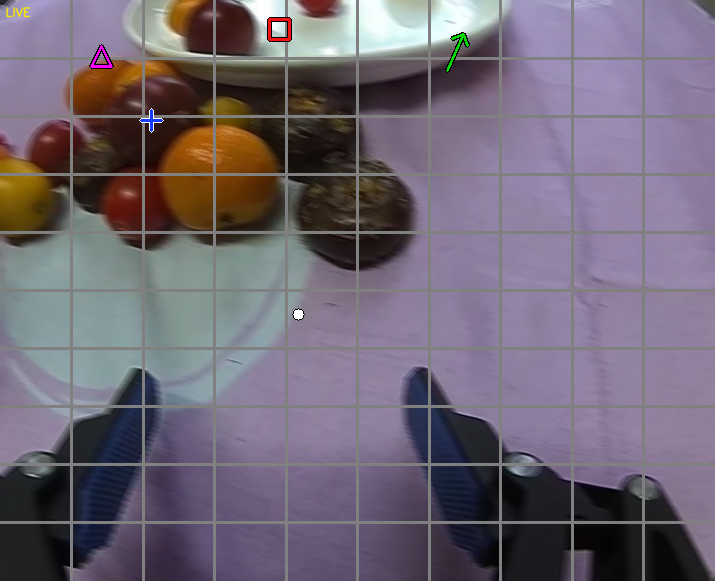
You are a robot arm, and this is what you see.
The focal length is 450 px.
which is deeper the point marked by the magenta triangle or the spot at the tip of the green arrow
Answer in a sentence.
That's the point marked by the magenta triangle.
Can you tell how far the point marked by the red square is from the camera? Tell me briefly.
Somewhere near 25.6 centimetres.
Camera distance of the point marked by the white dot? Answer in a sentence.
The point marked by the white dot sits about 14.9 centimetres away.
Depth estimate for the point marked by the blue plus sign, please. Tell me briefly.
14.7 centimetres, roughly.
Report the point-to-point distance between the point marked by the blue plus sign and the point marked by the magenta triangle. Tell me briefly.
Best guess: 19.9 centimetres.
